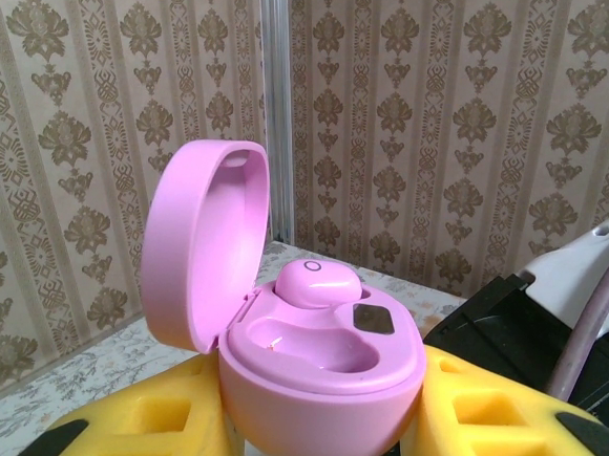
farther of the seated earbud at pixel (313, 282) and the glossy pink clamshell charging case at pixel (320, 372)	the seated earbud
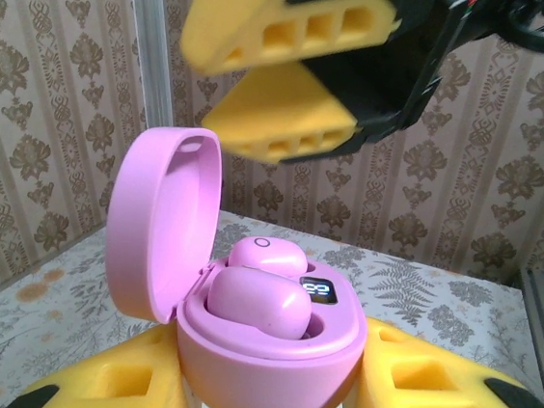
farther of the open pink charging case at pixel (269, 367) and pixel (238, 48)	pixel (238, 48)
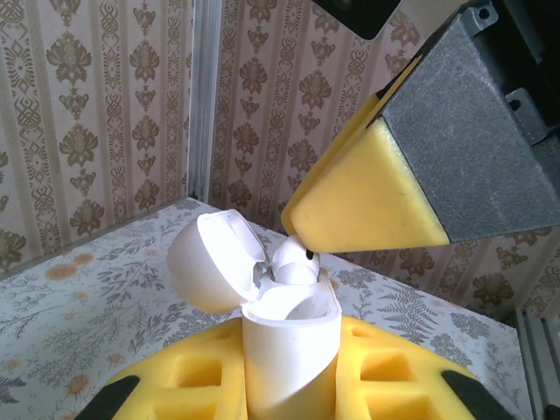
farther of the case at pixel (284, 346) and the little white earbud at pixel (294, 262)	the little white earbud
